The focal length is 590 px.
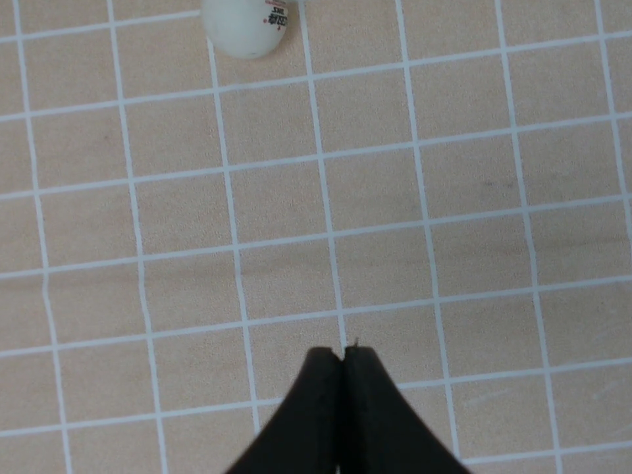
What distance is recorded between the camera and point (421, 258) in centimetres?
29.1

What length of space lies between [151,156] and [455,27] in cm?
16.4

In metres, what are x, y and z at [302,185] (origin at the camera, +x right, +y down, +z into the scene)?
(-0.007, -0.026, 0.296)

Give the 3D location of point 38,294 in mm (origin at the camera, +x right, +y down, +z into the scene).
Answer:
(-138, 29, 300)

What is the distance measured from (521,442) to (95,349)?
8.40 inches

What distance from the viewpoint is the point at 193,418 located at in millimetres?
294

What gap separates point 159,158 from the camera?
300 millimetres

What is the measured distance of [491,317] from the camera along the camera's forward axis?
0.946 feet

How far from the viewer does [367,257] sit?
29.3 cm

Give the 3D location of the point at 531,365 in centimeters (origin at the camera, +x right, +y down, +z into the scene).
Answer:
(10.5, 6.3, 28.6)

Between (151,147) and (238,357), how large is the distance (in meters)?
0.114

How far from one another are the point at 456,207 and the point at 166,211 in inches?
5.66

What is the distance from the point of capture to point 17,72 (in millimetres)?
306

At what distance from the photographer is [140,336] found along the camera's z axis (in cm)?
29.7

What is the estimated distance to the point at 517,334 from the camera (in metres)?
0.287

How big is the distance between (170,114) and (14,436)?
0.178 meters

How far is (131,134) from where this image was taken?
0.302 metres

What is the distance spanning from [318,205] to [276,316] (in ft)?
0.195
